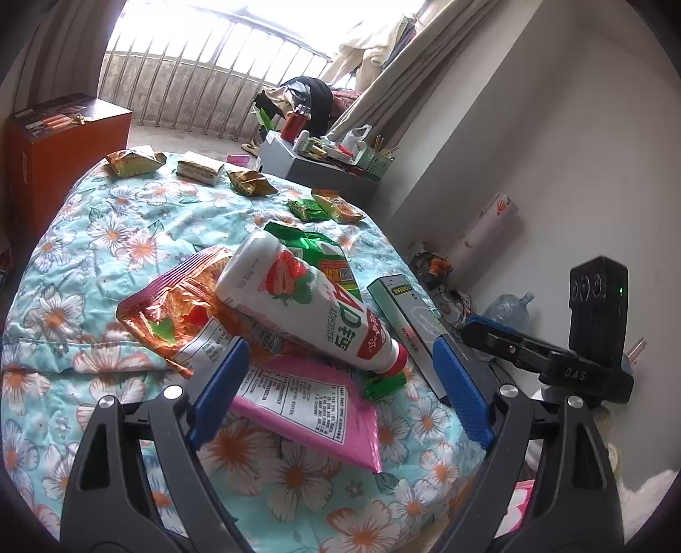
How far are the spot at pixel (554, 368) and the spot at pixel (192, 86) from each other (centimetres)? It comes to 239.5 centimetres.
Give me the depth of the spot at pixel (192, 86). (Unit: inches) About 56.2 inches.
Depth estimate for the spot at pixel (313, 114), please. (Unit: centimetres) Looks like 134.6 centimetres.
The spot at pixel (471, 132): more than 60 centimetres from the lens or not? Yes.
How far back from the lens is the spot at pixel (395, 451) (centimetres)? Around 21.2 centimetres.
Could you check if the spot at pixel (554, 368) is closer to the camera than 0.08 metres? No.
